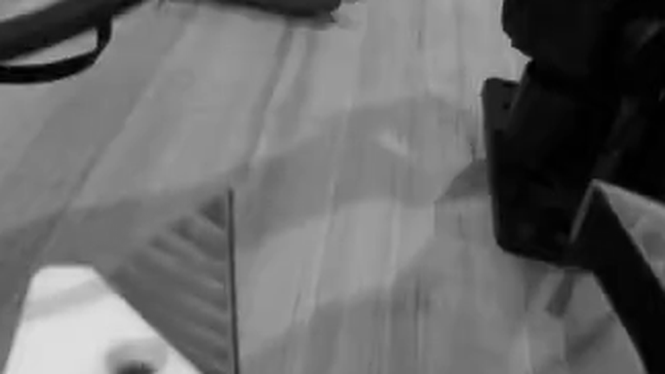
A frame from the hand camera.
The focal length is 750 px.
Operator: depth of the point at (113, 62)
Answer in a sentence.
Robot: The depth is 54.3 cm.
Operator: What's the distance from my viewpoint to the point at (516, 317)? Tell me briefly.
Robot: Roughly 40.9 cm from the viewpoint.
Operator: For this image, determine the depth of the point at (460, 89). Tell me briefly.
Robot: Roughly 60.0 cm.
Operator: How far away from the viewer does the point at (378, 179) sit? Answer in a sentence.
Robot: The depth is 48.5 cm.
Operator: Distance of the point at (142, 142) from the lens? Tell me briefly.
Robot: 47.0 cm or so.
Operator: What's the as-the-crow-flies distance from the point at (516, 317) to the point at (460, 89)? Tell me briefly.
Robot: Just about 23.9 cm.
